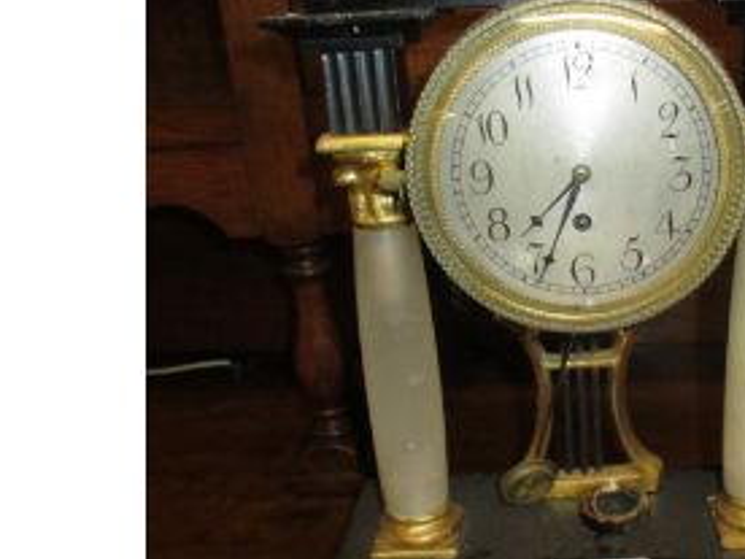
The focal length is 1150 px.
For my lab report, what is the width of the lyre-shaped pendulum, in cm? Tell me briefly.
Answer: I'd put it at 5.6 cm.
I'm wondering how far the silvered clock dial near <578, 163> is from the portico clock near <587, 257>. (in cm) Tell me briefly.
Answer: About 4.6 cm.
